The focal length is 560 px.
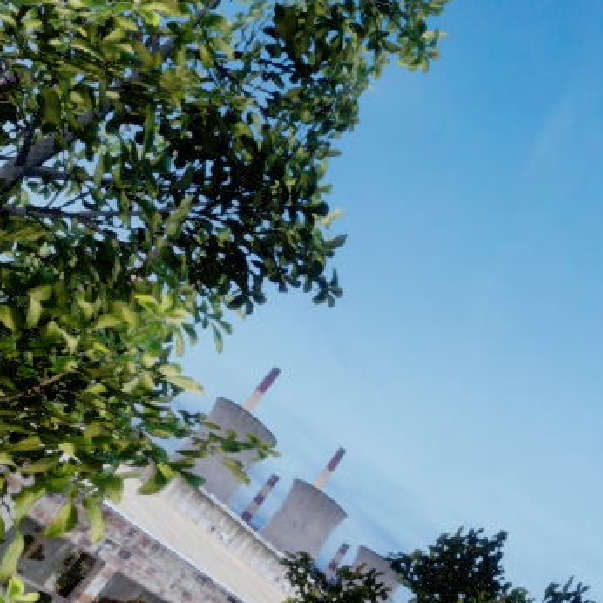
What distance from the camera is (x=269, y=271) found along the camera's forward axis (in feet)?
14.5

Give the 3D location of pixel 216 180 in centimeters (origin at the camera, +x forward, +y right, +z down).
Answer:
(455, -65, -91)

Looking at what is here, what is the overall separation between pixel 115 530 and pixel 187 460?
8.40 meters

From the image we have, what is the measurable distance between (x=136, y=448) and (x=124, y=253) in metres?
3.24

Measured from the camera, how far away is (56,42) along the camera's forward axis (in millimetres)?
3477

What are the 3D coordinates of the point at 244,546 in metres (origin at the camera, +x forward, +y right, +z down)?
(38.19, -4.01, 17.58)

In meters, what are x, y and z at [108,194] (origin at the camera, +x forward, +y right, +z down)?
(3.85, -1.25, -0.67)

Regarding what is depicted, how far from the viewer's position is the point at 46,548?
17.2 meters

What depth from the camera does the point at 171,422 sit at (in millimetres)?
2846

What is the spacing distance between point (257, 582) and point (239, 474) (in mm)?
15435

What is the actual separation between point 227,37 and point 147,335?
4.62 metres

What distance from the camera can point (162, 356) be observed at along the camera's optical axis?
6608mm

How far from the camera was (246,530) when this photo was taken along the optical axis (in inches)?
1505

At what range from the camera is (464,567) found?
7.92 m

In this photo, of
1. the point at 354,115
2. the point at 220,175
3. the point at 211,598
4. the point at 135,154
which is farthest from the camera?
the point at 211,598

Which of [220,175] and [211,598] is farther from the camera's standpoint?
[211,598]

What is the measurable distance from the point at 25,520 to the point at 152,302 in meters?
20.3

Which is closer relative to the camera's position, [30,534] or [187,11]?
[187,11]

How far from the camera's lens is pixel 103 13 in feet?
10.7

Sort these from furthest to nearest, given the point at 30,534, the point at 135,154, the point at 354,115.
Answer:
the point at 30,534, the point at 354,115, the point at 135,154

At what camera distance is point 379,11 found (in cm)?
589

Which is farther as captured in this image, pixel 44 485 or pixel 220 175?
pixel 220 175

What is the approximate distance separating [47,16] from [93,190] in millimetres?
985
